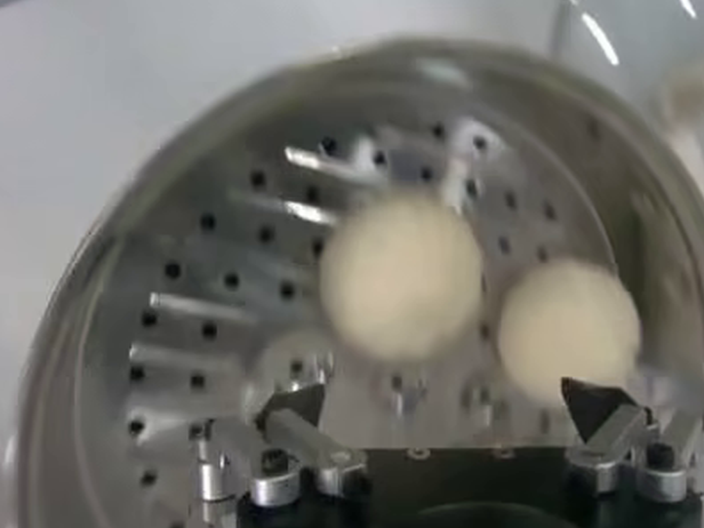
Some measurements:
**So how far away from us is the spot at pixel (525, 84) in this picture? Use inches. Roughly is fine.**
Depth: 9in.

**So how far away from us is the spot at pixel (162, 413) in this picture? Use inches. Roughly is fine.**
Depth: 10in.

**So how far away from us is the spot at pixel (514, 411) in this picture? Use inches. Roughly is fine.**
Depth: 12in.

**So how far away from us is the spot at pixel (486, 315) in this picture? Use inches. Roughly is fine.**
Depth: 12in.

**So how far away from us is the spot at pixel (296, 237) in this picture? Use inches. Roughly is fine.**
Depth: 11in.

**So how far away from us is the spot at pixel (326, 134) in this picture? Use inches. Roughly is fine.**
Depth: 10in.

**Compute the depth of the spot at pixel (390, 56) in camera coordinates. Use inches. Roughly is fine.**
8in or so.

